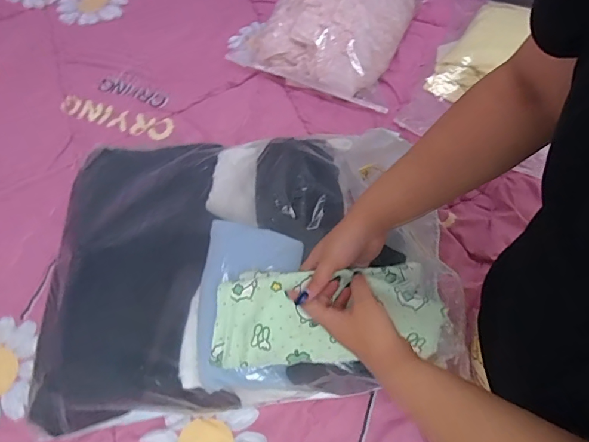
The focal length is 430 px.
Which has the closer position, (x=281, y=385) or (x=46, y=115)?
(x=281, y=385)

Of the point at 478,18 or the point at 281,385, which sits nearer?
the point at 281,385

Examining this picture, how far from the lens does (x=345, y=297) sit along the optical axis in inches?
19.46

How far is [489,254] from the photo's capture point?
71.2 cm

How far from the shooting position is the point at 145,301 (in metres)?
0.648

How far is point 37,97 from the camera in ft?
3.030

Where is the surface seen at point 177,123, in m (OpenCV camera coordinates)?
(-0.237, -0.199, 0.888)

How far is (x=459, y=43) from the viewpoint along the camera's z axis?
828 millimetres

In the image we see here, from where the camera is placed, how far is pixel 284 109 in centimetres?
88.5

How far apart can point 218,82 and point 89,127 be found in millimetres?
276

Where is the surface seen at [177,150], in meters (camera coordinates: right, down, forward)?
(-0.211, -0.129, 0.795)

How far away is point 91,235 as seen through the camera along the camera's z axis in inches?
27.60

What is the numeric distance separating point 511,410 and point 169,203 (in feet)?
1.816

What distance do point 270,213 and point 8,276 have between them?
504 millimetres

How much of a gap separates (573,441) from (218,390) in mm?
436

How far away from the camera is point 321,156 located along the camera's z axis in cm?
65.5

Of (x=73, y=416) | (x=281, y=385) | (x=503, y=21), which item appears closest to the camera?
(x=281, y=385)

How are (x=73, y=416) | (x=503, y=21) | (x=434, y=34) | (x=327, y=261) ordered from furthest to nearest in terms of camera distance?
(x=434, y=34) → (x=503, y=21) → (x=73, y=416) → (x=327, y=261)

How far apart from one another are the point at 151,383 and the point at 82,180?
1.230 ft

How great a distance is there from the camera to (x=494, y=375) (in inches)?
17.18

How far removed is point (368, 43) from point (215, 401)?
2.184 feet

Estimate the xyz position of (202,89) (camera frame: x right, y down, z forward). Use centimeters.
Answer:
(-19.2, -27.8, 91.0)

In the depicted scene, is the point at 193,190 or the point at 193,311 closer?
the point at 193,311
